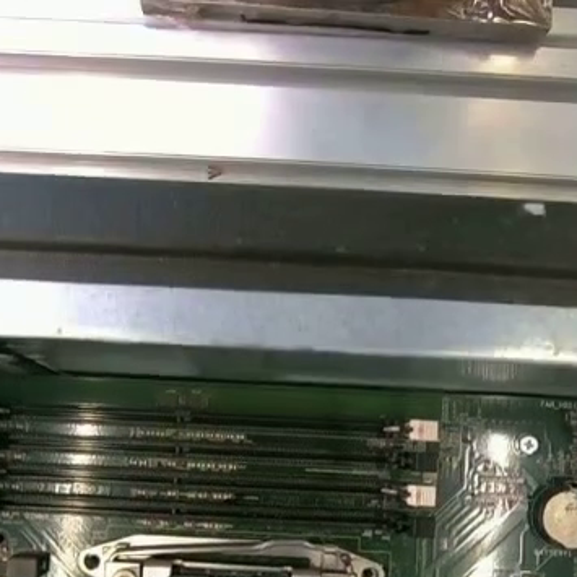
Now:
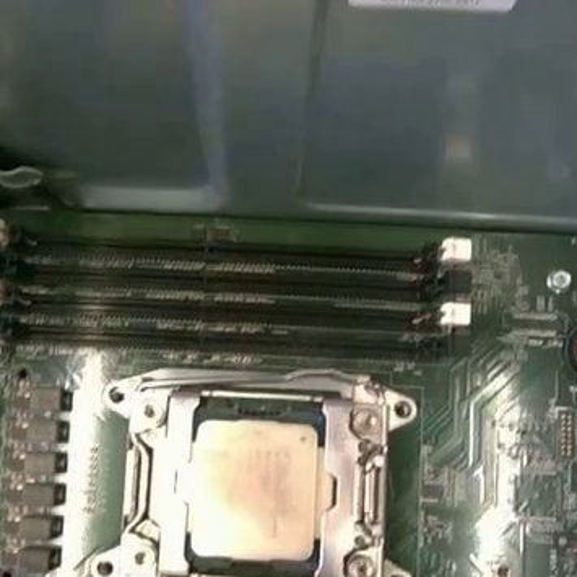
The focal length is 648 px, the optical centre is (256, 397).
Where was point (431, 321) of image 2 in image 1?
[398, 496]
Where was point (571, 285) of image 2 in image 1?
[538, 449]
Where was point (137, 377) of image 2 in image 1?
[111, 543]
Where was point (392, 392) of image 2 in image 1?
[360, 558]
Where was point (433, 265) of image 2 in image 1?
[400, 438]
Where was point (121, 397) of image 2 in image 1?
[96, 562]
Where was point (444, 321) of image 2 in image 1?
[410, 501]
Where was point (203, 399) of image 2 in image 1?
[175, 568]
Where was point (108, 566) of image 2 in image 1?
out of view
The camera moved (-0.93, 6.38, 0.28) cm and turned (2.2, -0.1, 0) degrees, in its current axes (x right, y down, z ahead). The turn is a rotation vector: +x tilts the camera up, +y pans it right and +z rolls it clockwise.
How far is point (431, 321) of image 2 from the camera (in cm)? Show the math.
In image 1: (398, 496)
Lens distortion: small
Without the rotation = (398, 496) rotated by (-2.2, 0.1, 0) degrees = (400, 522)
Disparity in y = 522 - 321 = 201 px
Pixels from centre = 522 - 397 = 125 px
Depth = (focal length × move down - pixels from centre × move ahead) / disparity = (648 × 6.38 - 125 × 0.28) / 201 = (4134.24 - 35) / 201 = 4099.24 / 201 = 20.4 cm
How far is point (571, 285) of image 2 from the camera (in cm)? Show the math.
In image 1: (538, 449)
Lens distortion: small
Without the rotation = (538, 449) rotated by (-2.2, 0.1, 0) degrees = (540, 474)
Disparity in y = 474 - 285 = 189 px
Pixels from centre = 474 - 397 = 77 px
Depth = (focal length × move down - pixels from centre × move ahead) / disparity = (648 × 6.38 - 77 × 0.28) / 189 = (4134.24 - 21.56) / 189 = 4112.68 / 189 = 21.8 cm
